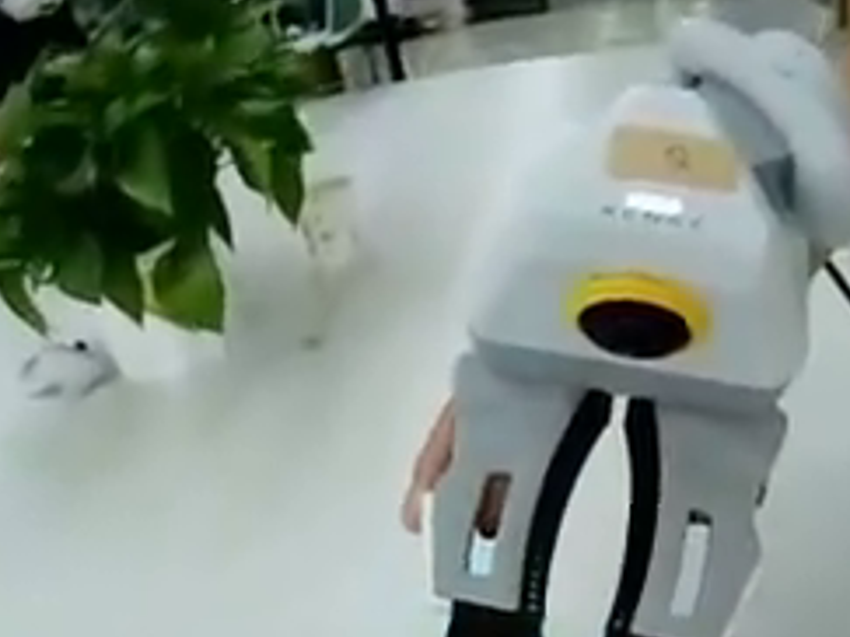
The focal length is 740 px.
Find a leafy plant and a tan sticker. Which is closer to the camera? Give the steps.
Leafy plant: pixel (117, 138), depth ~ 43.3 cm
Tan sticker: pixel (645, 155), depth ~ 13.5 cm
Compare the depths: 13.5 < 43.3
Answer: tan sticker
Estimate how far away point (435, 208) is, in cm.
85.5
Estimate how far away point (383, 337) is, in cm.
61.5
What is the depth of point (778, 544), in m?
0.372
